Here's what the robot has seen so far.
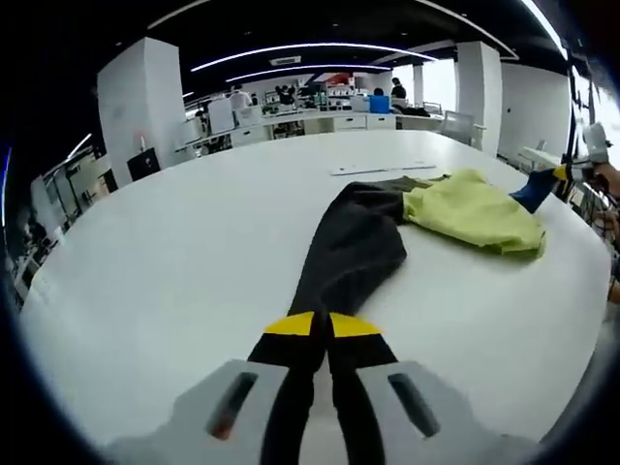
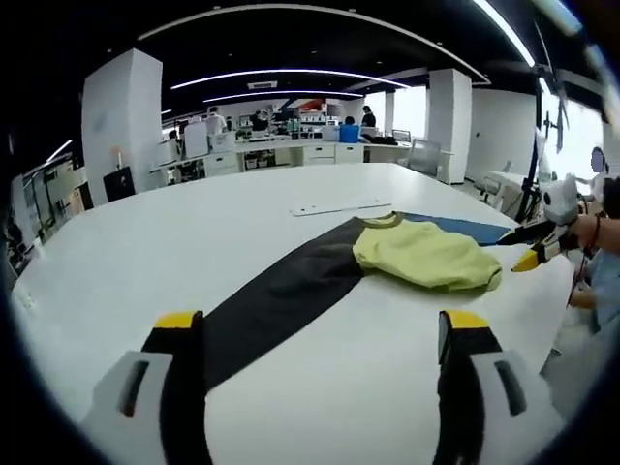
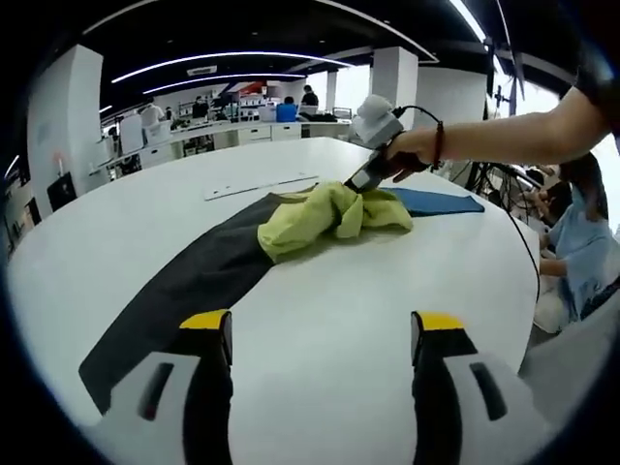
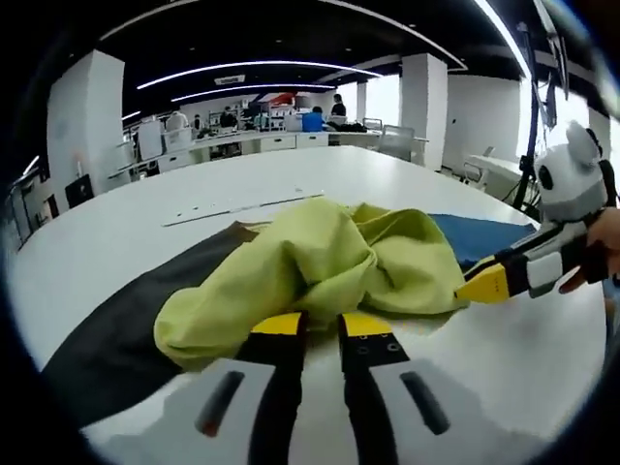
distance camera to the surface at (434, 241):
17.4 centimeters
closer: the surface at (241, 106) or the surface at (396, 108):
the surface at (396, 108)
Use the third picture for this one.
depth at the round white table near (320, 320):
19.1 centimeters
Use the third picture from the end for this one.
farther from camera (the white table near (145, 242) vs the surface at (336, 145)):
the surface at (336, 145)
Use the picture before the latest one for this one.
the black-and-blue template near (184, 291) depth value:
19.6 centimeters
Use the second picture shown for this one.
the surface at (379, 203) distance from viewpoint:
58.6 centimeters
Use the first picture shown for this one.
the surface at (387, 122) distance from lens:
215.8 centimeters
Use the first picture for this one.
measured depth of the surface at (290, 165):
55.7 centimeters
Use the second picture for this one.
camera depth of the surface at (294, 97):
547.9 centimeters
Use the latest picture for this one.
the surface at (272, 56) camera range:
337.3 centimeters
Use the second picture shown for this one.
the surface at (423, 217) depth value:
49.7 centimeters
